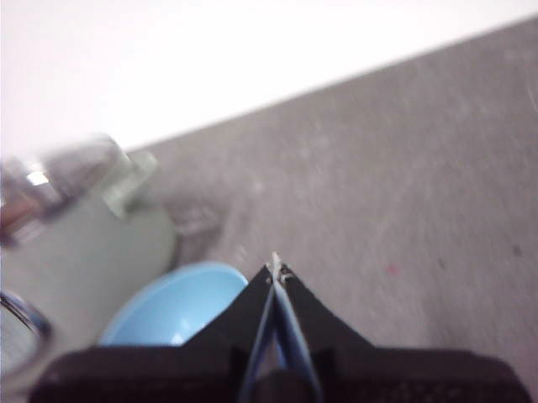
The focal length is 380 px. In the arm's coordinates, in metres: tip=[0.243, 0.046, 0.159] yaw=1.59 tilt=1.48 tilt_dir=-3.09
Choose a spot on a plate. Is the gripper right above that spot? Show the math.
Plate: pixel (171, 306)
Spot straight below the gripper: below the picture
Gap right in the picture ≈ -0.123 m
Gap up in the picture ≈ 0.130 m
Picture right, in the arm's axes = (cos(yaw), sin(yaw)) = (cos(1.59), sin(1.59)) = (-0.019, 1.000)
Picture up, in the arm's axes = (-sin(yaw), cos(yaw)) = (-1.000, -0.019)
Move = gap right · picture right + gap up · picture up = -0.123 · (-0.019, 1.000) + 0.130 · (-1.000, -0.019) = (-0.128, -0.125) m
Target = tip + move = (0.243, 0.046) + (-0.128, -0.125) = (0.115, -0.079) m
Length of the move = √((-0.128)² + (-0.125)²) = 0.179 m
Lined up (within 0.02 m)? 0.179 ≥ 0.02, so no
